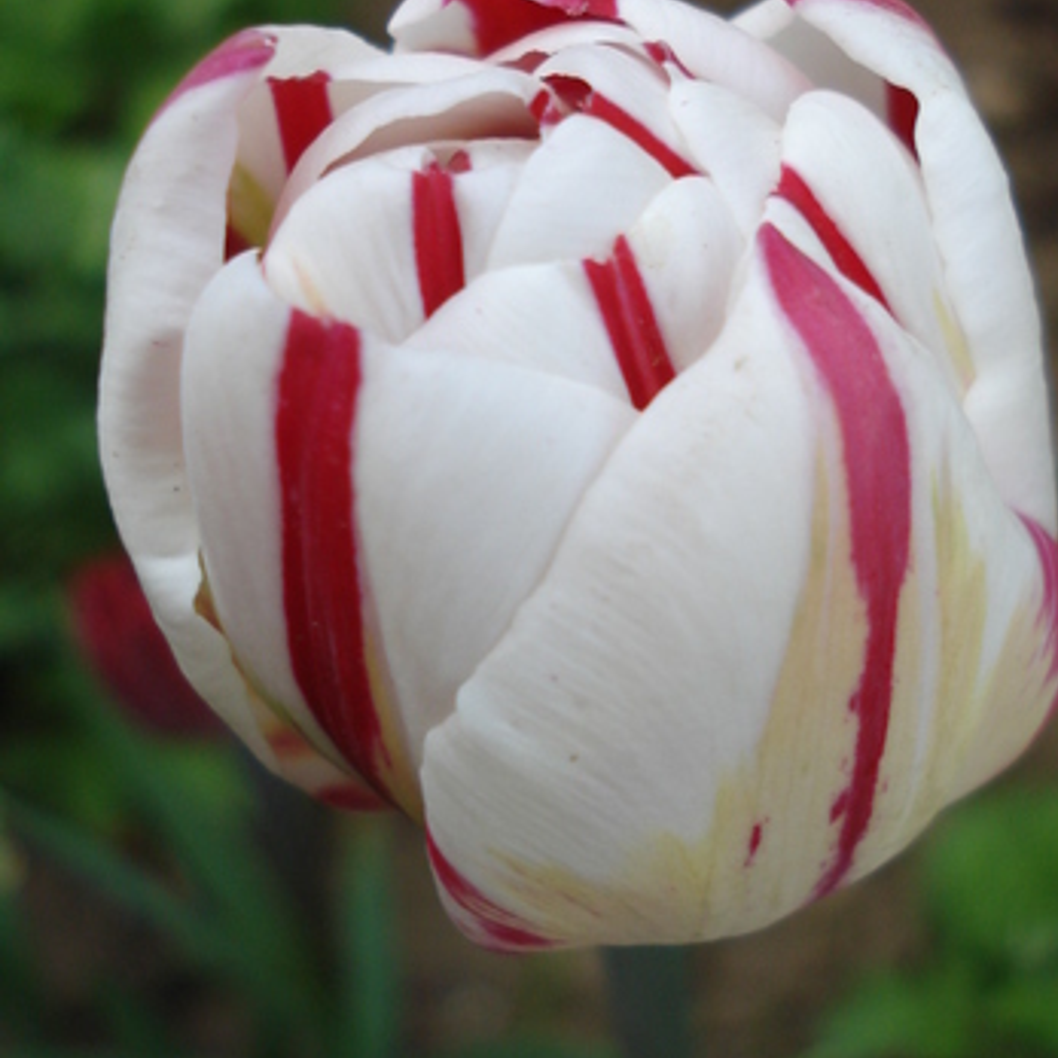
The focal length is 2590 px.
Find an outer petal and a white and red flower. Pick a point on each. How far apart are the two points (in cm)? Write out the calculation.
Outer petal: pixel (150, 349), depth ≈ 19.8 cm
White and red flower: pixel (596, 434), depth ≈ 18.1 cm
Difference across the image ≈ 3.5 cm
Depth difference = 19.8 - 18.1 = 1.7 cm
Distance = √(difference across the image² + depth difference²) = √(3.5² + 1.7²) = 3.9 cm
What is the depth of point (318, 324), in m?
0.18
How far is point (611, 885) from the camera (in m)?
0.19
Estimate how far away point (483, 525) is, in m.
0.18
